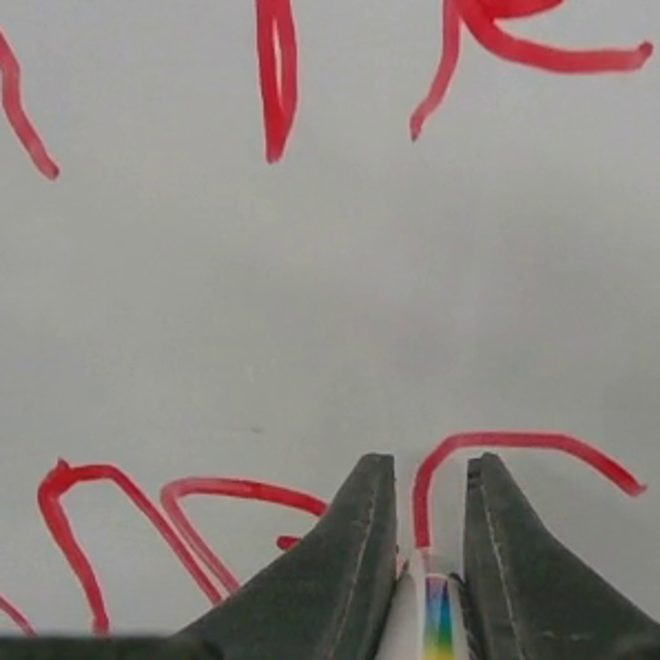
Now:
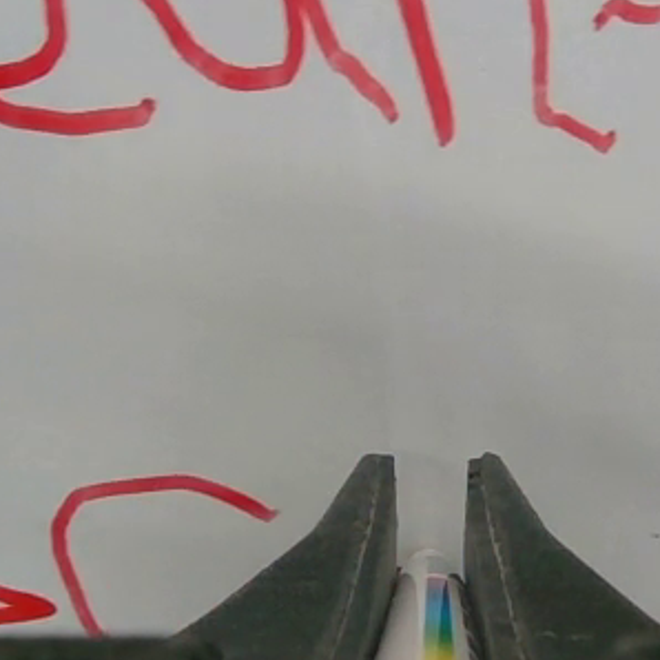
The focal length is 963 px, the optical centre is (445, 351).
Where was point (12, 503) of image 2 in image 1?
[390, 438]
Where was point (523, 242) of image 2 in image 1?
out of view
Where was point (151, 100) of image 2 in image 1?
[650, 45]
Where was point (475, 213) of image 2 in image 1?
out of view
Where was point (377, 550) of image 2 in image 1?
on the gripper
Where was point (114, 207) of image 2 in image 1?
[580, 151]
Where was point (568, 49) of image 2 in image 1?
out of view
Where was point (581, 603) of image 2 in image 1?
on the gripper
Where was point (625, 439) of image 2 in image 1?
out of view
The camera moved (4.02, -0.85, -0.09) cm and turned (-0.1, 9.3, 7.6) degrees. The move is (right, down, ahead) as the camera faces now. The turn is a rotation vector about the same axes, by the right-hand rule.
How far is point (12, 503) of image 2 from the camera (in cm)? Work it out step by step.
Match in image 1: (390, 438)
Lens distortion: small
Without the rotation = (390, 438) rotated by (0.1, -9.3, -7.6) degrees = (243, 455)
Shift in x = 243 − 12 = 231 px
Pixels from centre = 243 − 445 = -202 px
Depth = (focal length × move right − pixels from centre × move ahead) ÷ shift = (963 × 4.02 − (-202) × (-0.09)) ÷ 231 = (3871.26 − 18.18) ÷ 231 = 3853.08 ÷ 231 = 16.7 cm
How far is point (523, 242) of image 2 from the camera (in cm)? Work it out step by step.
Match in image 1: out of view, so can't triangulate
Depth by eye ≈ 14.4 cm
